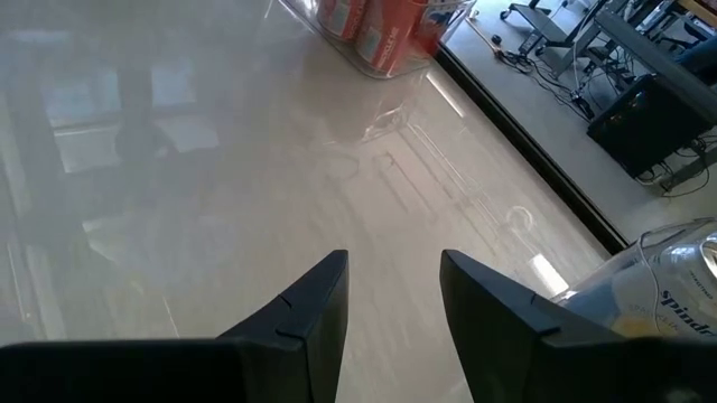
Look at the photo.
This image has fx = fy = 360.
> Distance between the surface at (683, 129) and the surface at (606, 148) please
0.44 meters
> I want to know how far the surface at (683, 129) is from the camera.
2.24 meters
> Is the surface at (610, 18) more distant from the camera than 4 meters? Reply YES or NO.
NO
